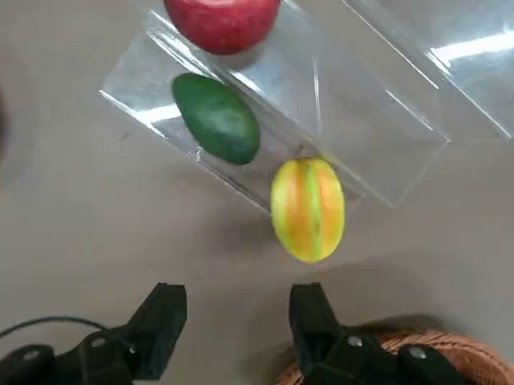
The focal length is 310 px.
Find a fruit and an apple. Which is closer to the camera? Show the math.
Fruit: pixel (307, 196), depth ≈ 28.2 cm
Apple: pixel (223, 27), depth ≈ 18.2 cm
Depths: 18.2 < 28.2
Closer to the camera: apple
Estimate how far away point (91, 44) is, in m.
0.316
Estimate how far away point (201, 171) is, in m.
0.354
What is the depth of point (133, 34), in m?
0.318
